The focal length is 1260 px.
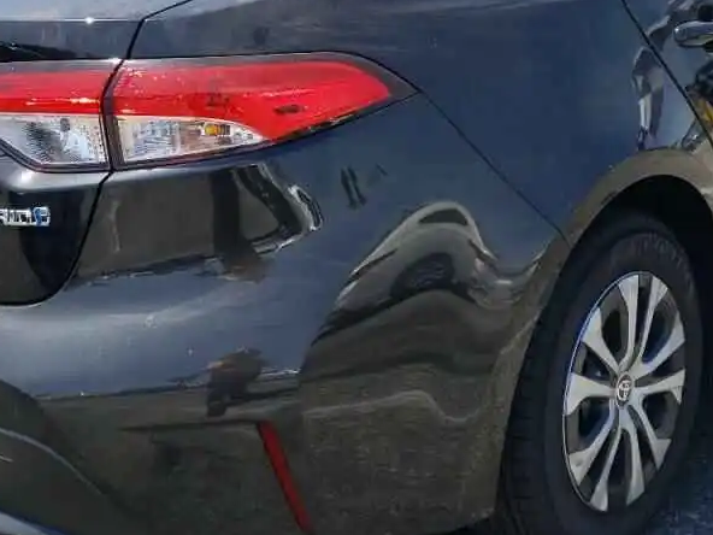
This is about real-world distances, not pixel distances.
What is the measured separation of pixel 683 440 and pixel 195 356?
4.46ft

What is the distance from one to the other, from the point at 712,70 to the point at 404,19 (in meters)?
0.91

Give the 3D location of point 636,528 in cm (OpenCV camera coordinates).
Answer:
(60, 55, 272)

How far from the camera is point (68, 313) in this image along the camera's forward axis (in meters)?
1.99

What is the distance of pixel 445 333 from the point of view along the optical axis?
214cm

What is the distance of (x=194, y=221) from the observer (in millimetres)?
1952

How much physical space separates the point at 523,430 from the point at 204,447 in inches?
25.7

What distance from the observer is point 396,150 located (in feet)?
6.76

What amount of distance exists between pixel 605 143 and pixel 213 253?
2.77ft

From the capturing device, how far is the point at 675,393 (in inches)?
110

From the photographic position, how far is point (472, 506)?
7.58ft

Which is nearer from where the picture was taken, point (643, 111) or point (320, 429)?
point (320, 429)

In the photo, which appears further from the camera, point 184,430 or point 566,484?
point 566,484

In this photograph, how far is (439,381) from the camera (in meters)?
2.15

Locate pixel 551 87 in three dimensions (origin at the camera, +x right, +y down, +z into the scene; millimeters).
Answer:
(361, -334, 2318)

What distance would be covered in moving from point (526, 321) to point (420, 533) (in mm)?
421

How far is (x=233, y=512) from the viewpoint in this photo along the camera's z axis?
81.4 inches

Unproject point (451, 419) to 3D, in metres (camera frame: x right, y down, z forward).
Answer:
(0.16, 0.26, 2.20)

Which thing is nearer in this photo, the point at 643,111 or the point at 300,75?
the point at 300,75

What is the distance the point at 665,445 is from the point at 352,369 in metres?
1.03

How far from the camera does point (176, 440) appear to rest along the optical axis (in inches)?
78.3
